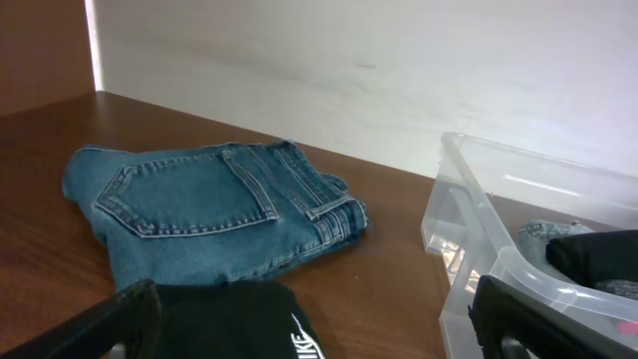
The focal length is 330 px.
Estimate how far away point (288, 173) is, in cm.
42.3
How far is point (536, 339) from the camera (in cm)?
6.9
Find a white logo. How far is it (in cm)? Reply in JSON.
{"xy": [304, 342], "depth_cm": 23.0}
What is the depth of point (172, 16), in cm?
58.5
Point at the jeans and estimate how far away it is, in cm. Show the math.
Pixel: (211, 214)
Endpoints: (86, 217), (363, 210)
Size in the image = sqrt((363 - 86)**2 + (217 - 210)**2) = 277 px
Physical size ~ 26.5 cm
Depth = focal length * physical size / size in the image = 330 * 26.5 / 277 = 31.6 cm
